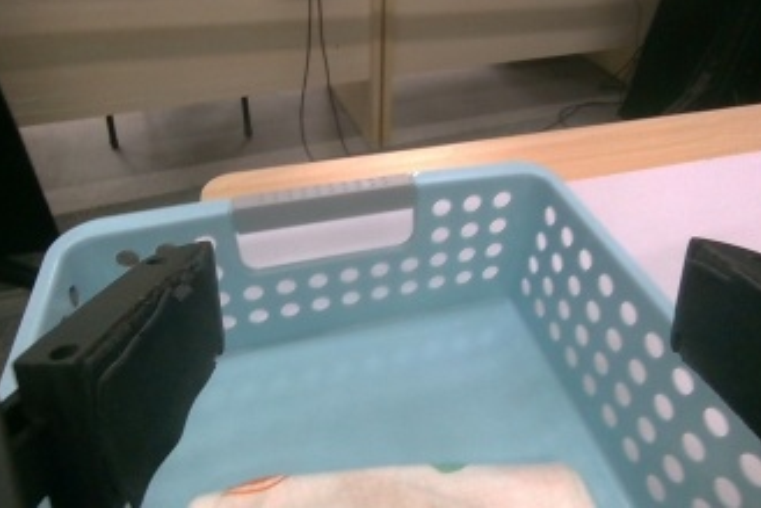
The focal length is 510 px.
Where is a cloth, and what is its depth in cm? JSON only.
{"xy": [546, 485], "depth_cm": 18.9}
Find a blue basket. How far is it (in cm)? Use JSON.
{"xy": [446, 318], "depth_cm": 26.8}
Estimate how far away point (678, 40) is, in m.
1.384
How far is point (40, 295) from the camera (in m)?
0.169
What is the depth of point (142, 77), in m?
1.207
